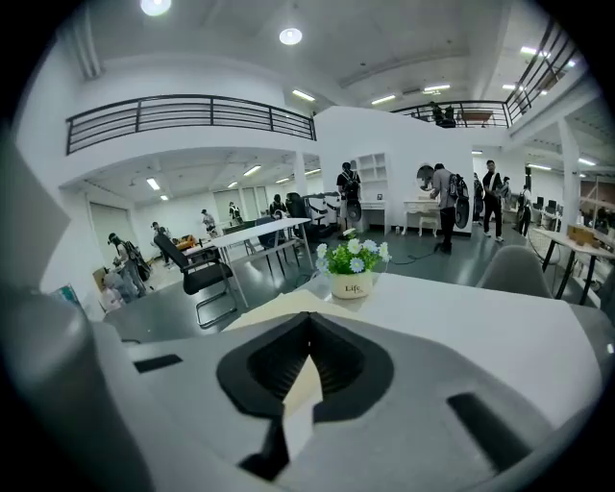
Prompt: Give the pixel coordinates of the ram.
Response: No ram in view, so I can't say.

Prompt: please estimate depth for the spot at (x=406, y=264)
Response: It's roughly 184 cm from the lens.

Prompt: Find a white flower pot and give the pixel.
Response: (x=352, y=285)

